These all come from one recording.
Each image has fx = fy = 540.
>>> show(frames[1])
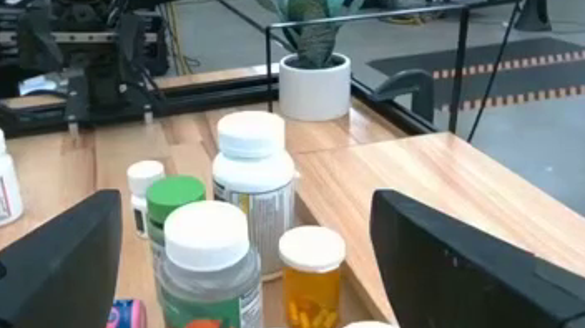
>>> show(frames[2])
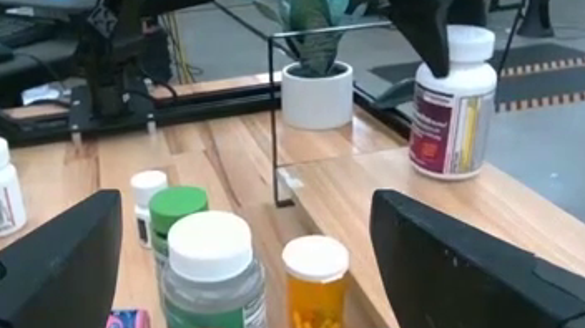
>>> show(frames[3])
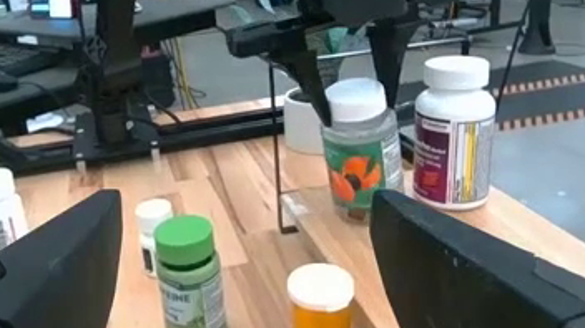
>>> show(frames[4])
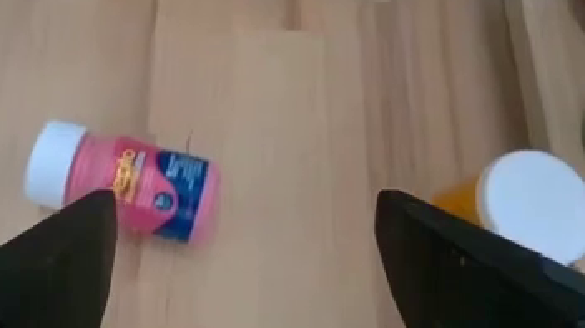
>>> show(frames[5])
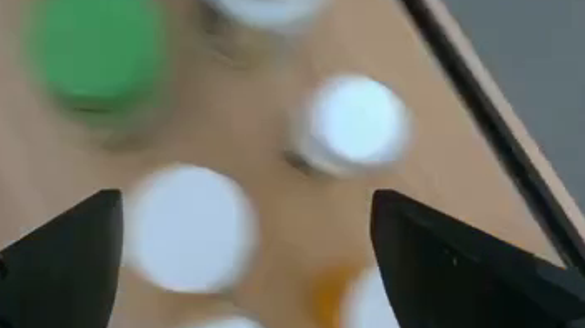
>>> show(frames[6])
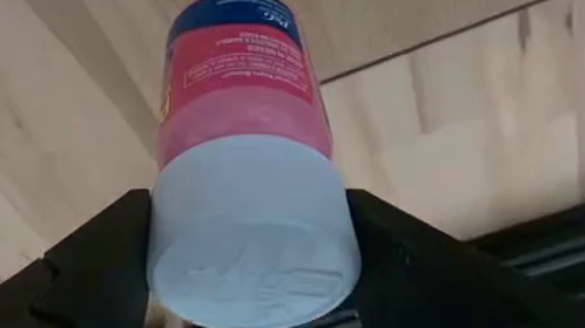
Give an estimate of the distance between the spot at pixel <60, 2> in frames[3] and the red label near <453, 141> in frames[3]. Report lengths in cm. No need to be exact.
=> 98cm
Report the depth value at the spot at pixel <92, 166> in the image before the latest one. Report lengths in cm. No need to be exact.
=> 25cm
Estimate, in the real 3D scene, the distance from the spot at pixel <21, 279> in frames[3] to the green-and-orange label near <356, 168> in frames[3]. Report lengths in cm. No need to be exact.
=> 41cm
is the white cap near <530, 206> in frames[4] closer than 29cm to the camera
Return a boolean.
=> True
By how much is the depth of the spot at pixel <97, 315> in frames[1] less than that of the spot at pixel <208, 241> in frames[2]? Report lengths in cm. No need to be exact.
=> 23cm
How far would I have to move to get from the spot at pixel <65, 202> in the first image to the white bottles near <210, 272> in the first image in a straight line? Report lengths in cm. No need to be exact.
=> 32cm
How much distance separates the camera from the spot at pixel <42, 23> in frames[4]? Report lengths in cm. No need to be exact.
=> 26cm
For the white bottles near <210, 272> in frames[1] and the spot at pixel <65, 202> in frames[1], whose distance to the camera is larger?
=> The spot at pixel <65, 202> in frames[1]
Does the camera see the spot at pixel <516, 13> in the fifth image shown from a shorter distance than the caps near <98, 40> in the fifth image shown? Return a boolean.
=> False
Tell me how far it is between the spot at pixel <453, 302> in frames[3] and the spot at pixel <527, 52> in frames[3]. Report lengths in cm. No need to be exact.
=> 438cm
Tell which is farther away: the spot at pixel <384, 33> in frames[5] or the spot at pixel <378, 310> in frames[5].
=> The spot at pixel <384, 33> in frames[5]
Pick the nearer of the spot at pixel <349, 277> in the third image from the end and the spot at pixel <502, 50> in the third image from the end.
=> The spot at pixel <349, 277> in the third image from the end
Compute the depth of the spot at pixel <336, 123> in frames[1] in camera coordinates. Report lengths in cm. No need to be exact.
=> 74cm
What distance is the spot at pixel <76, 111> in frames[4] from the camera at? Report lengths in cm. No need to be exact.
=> 25cm
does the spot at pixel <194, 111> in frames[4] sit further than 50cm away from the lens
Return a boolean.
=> False
